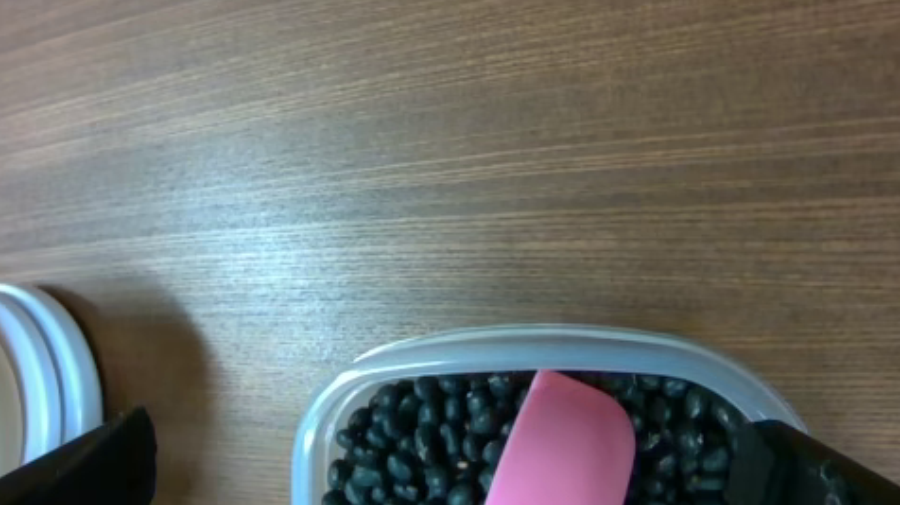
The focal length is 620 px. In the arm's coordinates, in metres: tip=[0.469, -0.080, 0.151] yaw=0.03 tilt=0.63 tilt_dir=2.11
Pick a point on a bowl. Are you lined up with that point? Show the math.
Bowl: pixel (517, 347)
Spot straight below the gripper: (560, 374)
Error right in the picture ≈ -0.013 m
Error up in the picture ≈ 0.007 m
Picture right, in the arm's axes = (cos(yaw), sin(yaw)) = (cos(0.03), sin(0.03)) = (1.000, 0.030)
Picture up, in the arm's axes = (-sin(yaw), cos(yaw)) = (-0.030, 1.000)
Move = error right × picture right + error up × picture up = -0.013 × (1.000, 0.030) + 0.007 × (-0.030, 1.000) = (-0.013, 0.007) m
Target = tip + move = (0.469, -0.080) + (-0.013, 0.007) = (0.456, -0.073) m
Length of the move = √((-0.013)² + 0.007²) = 0.015 m
Lined up (within 0.02 m)? 0.015 < 0.02, so yes
